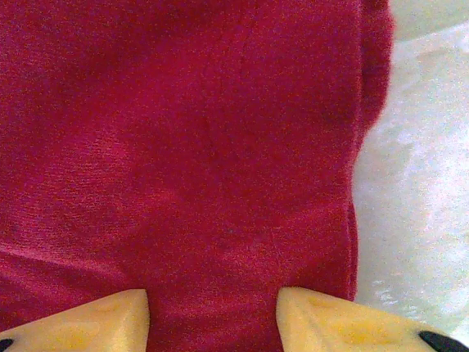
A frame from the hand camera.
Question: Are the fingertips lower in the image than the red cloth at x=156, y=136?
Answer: yes

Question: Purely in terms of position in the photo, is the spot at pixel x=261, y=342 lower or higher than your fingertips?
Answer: lower

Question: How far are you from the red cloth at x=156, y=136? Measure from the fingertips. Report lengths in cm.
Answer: 5.2 centimetres

